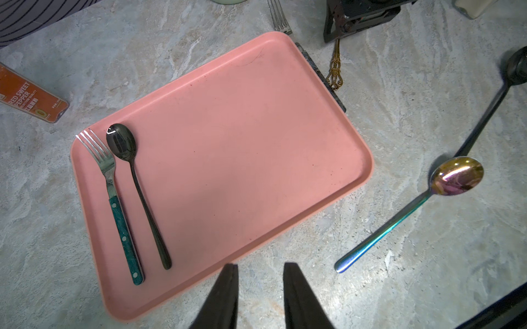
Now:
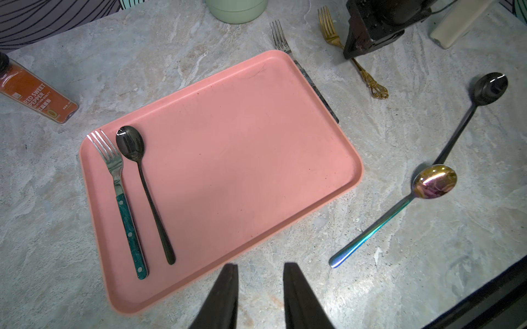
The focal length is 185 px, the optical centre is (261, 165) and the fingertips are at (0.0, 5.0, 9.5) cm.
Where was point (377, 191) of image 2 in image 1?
[389, 187]
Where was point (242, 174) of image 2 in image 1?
[240, 171]
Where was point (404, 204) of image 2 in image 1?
[420, 201]
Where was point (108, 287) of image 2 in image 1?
[104, 293]
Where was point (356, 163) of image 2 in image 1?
[365, 157]
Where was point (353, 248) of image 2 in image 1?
[361, 251]
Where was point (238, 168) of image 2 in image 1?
[235, 165]
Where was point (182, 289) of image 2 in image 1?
[179, 294]
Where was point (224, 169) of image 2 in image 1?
[220, 167]
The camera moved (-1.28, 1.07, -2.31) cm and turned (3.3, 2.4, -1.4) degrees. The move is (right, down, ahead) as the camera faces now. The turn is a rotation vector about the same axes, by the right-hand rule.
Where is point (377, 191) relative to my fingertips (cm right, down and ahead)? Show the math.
In image 1: (389, 187)
Lens distortion: small
Corrected for the turn = (389, 187) rotated by (-3.3, -2.4, 1.4) degrees = (378, 200)
Shift in y = 200 - 191 = 9 px, too small to triangulate
Estimated depth ~ 27.4 cm
Right of the camera ~ 17.3 cm
Down from the camera ~ 3.5 cm
From the fingertips = (right, down, depth) - fingertips = (17.3, 3.5, 27.4) - (0.0, 5.0, 9.5) = (17.3, -1.5, 17.9) cm
Between the fingers? no
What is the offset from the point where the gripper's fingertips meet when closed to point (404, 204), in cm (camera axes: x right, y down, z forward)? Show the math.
In image 1: (420, 201)
Lens distortion: small, but non-square pixels can throw off triangulation
Estimated depth ~ 26.0 cm
Right of the camera ~ 20.3 cm
Down from the camera ~ 5.1 cm
From the fingertips = (right, down, depth) - fingertips = (20.3, 5.1, 26.0) - (0.0, 5.0, 9.5) = (20.3, 0.1, 16.5) cm
Between the fingers? no
